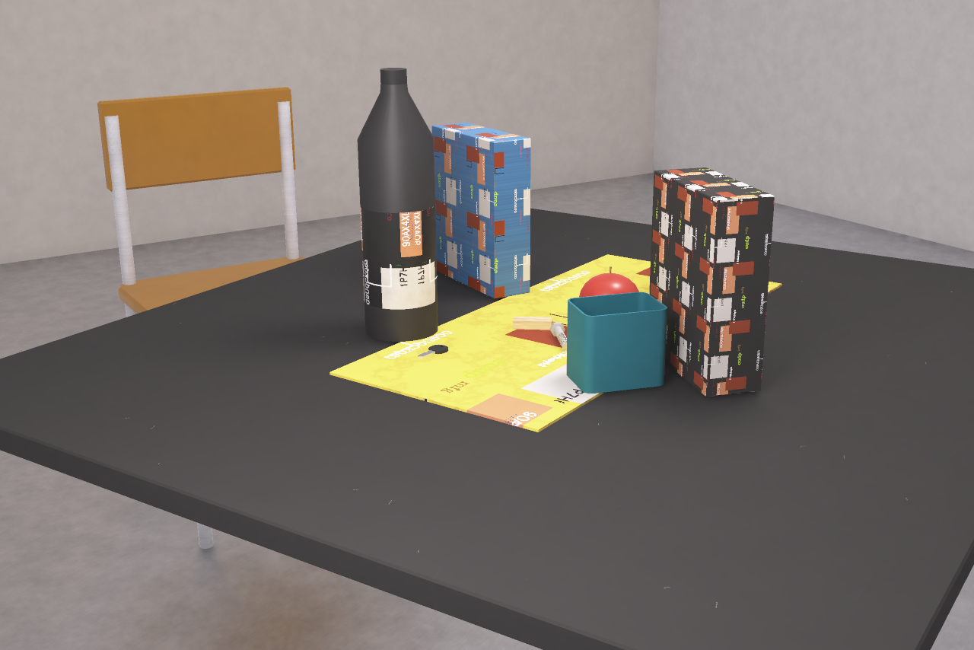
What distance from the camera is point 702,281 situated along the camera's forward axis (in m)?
1.178

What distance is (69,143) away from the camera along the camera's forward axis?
4.430 m

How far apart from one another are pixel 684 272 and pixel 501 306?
33.6cm

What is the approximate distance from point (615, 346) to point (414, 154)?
32.1cm

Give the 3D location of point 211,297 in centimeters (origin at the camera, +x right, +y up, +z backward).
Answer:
(-36.8, 3.6, -155.0)

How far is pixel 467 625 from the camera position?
2.069m

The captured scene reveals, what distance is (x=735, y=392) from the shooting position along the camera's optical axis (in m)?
1.203

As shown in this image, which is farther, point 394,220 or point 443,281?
point 443,281

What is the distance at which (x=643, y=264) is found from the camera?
1.681 m

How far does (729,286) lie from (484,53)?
431.2 cm

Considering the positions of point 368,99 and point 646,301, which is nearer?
point 646,301

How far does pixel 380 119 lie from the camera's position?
4.270 ft

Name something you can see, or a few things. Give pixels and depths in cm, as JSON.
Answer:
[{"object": "box", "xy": [483, 208], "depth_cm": 150.9}, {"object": "bottle", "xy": [398, 216], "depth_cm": 131.9}]

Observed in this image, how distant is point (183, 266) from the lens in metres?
4.367

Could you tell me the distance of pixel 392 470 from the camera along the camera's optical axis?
104.3cm

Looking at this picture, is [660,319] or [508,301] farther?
[508,301]

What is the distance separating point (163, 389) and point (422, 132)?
402 mm

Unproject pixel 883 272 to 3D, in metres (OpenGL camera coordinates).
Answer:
(0.561, 0.074, -1.641)
